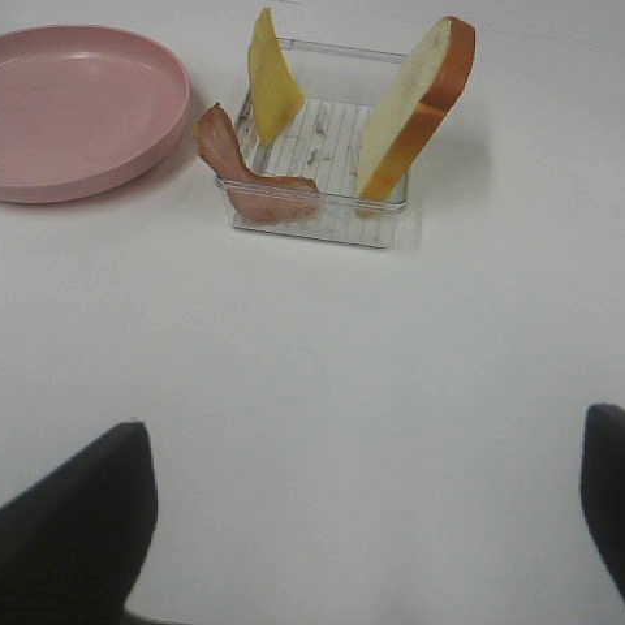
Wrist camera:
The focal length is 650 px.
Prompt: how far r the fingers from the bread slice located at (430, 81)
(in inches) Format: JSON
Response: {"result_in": 13.5}

